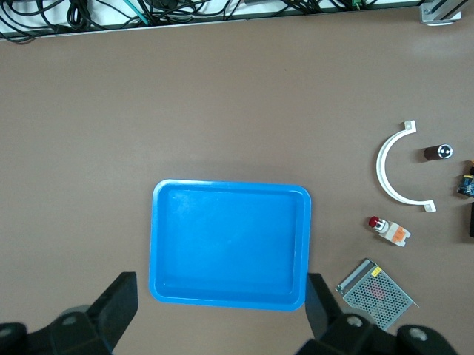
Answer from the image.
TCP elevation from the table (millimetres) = 468
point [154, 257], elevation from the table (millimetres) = 26
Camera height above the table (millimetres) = 632
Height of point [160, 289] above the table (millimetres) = 19
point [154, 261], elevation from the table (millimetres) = 26
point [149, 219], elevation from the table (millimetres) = 0
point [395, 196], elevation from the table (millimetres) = 17
